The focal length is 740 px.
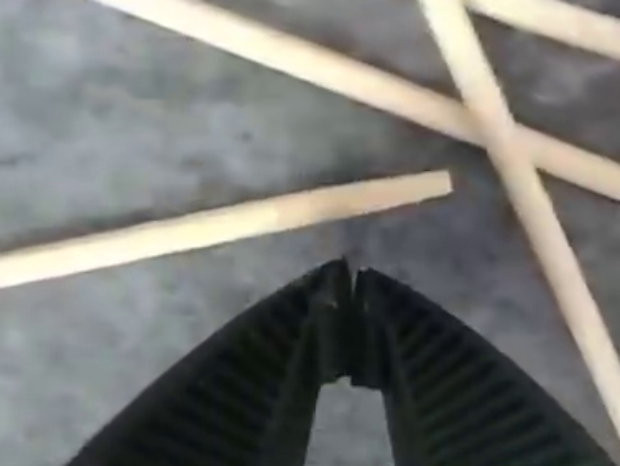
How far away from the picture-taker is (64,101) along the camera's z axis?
4.91 inches

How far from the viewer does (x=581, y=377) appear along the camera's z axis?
0.143 meters

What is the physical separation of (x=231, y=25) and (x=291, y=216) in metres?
0.033

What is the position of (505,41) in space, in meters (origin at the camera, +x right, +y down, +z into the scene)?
(0.032, -0.031, 0.118)

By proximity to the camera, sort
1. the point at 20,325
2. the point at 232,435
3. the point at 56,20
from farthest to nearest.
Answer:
the point at 20,325
the point at 56,20
the point at 232,435

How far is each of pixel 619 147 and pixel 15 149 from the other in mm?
102

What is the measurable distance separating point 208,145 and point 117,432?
51 millimetres

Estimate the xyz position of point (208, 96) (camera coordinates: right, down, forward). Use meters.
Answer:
(-0.017, -0.022, 0.124)

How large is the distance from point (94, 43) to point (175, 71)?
0.043ft

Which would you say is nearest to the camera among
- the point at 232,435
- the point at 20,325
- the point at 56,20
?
the point at 232,435

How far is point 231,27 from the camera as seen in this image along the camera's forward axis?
0.385ft

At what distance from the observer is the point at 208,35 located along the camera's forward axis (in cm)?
11.8

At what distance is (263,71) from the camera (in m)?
0.122

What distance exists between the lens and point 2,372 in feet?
0.478

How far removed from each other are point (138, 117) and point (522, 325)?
78mm

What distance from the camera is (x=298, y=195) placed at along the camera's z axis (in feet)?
0.419

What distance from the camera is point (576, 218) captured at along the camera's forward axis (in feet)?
0.426

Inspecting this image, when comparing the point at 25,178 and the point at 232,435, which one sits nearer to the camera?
the point at 232,435

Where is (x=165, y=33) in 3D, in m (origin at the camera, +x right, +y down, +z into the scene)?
(-0.023, -0.032, 0.120)

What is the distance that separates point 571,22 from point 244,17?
0.173ft

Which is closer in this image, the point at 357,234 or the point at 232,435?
the point at 232,435

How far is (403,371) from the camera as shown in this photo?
0.103m

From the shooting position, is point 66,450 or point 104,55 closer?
point 104,55
